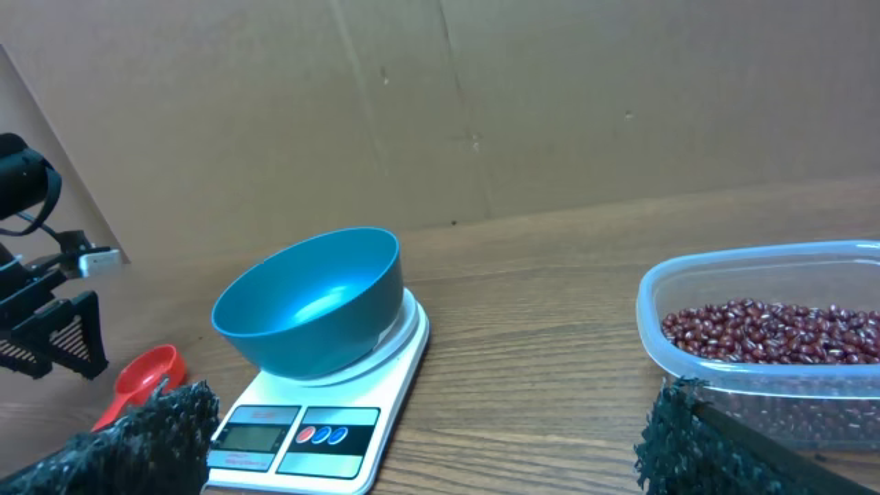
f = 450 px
(1) Cutting the print down the middle and keeping only the right piece, would you still have most of the white scale near (300,437)? Format: JSON
Solution: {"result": "no"}
(2) Does the right half of the photo contain more or less of the white scale near (300,437) than the left half? Format: JSON
Solution: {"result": "less"}
